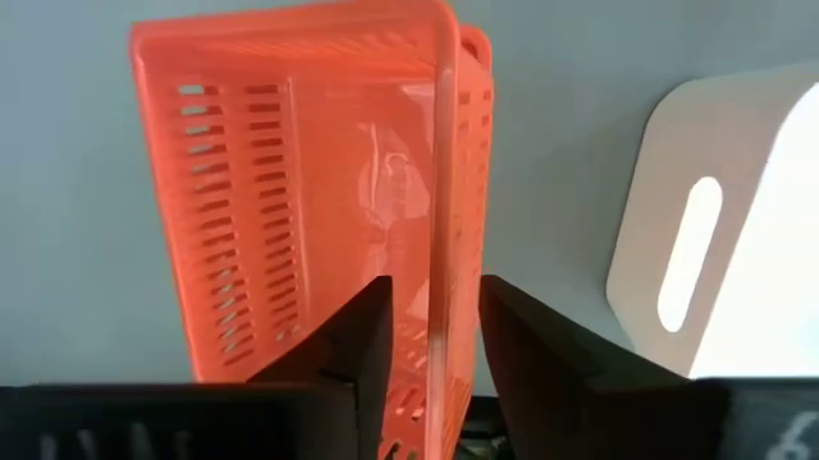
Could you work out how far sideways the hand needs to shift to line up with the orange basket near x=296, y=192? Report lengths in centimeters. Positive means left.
6.0
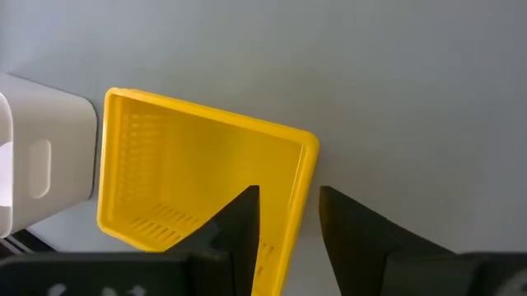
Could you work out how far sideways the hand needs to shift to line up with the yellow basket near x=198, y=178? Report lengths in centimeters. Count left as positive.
7.8
